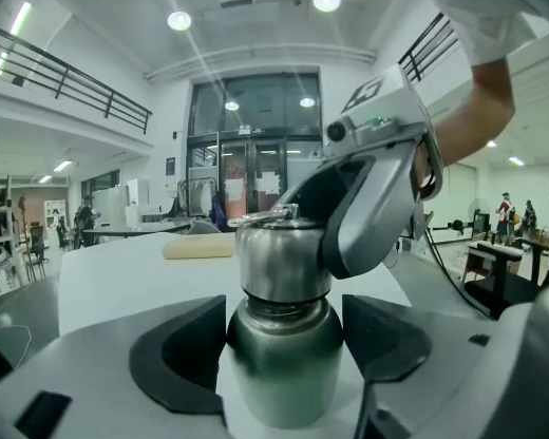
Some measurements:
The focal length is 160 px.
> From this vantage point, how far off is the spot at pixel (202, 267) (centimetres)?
39.6 centimetres
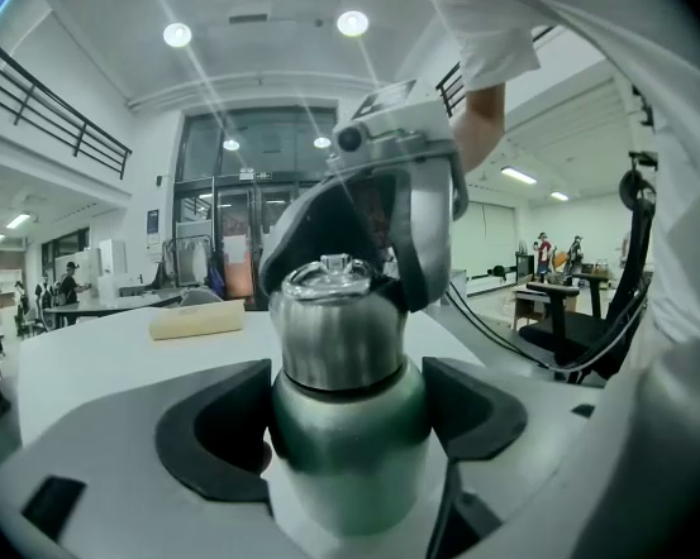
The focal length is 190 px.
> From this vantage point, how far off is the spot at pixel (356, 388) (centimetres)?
6.6 centimetres
